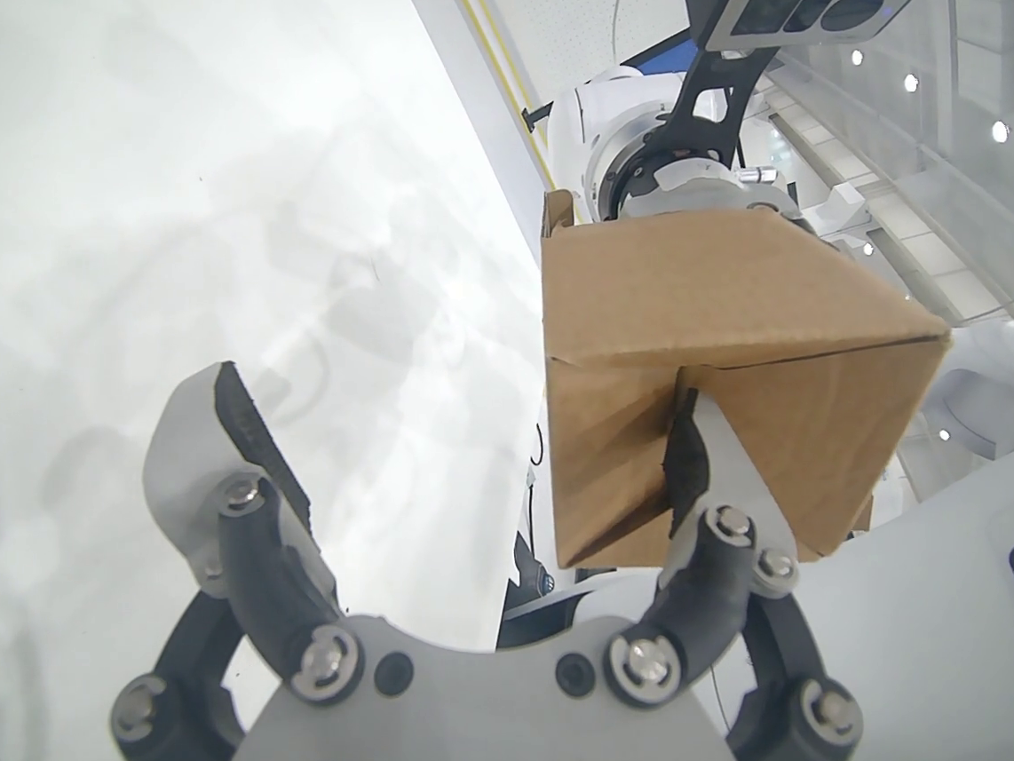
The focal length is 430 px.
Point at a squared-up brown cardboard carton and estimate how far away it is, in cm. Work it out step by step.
Position in the image: (818, 359)
Endpoints: (547, 378), (930, 378)
Apparent size = 930 - 547 = 383 px
Real size ≈ 8.1 cm
Distance from the camera = focal length × real size / apparent size = 430 × 8.1 / 383 = 9.1 cm
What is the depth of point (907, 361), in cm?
8.3
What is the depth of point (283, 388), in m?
0.25
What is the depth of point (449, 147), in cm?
49.7
